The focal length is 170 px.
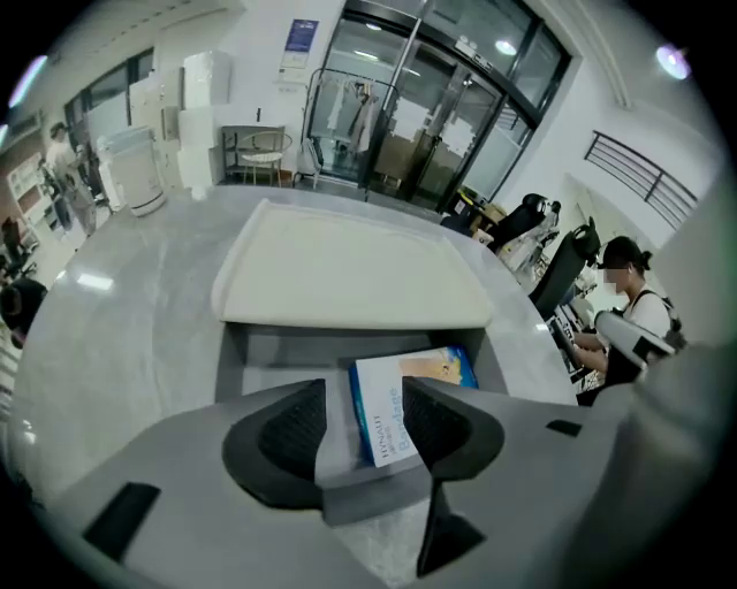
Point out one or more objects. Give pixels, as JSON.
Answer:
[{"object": "tray", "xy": [282, 351]}]

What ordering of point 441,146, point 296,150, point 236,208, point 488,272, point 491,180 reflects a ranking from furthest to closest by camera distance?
1. point 491,180
2. point 441,146
3. point 296,150
4. point 488,272
5. point 236,208

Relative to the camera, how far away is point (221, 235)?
0.219 metres

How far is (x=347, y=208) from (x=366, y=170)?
2.574 m

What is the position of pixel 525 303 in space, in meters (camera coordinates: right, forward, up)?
(0.451, 0.384, -0.020)

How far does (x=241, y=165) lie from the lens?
1679mm

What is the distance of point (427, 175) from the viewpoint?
2.413 m

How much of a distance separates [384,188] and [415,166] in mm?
609

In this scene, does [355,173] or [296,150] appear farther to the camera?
[355,173]

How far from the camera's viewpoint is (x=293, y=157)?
1.795m

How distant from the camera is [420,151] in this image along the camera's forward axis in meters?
2.110

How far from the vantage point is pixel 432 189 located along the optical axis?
2605 millimetres

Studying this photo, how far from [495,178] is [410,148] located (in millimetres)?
1800

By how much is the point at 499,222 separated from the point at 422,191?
1789mm

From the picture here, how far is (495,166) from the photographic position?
2229 mm

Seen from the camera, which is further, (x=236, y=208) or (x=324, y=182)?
(x=324, y=182)

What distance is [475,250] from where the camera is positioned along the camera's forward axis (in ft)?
1.548

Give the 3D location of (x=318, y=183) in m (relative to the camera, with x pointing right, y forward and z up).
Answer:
(-0.668, 2.218, 1.634)
